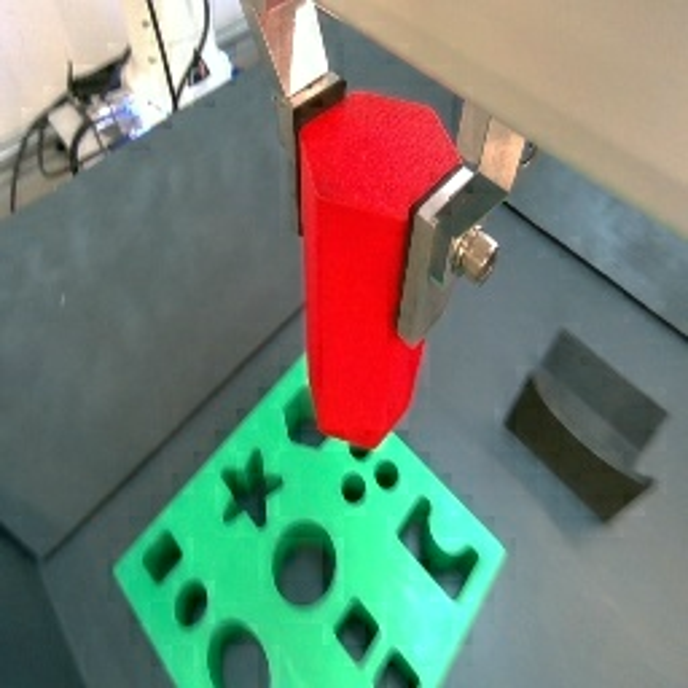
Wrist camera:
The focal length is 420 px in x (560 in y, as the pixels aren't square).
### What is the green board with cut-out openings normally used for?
Inserting matching shaped pegs

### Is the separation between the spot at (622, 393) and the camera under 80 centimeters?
Yes

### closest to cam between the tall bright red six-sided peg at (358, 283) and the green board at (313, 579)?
The tall bright red six-sided peg, I think.

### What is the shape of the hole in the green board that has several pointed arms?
The hole is shaped like a star.

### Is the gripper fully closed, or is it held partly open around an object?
Partly open, around an object

